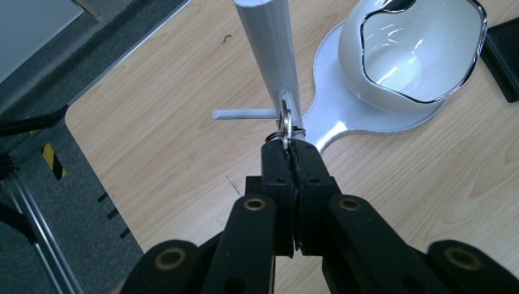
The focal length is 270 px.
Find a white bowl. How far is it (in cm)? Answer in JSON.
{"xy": [411, 41], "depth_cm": 32.1}
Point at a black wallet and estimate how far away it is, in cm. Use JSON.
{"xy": [500, 53], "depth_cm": 30.8}
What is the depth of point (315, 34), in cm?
37.3
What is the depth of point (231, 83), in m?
0.38
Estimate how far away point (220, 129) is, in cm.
36.8
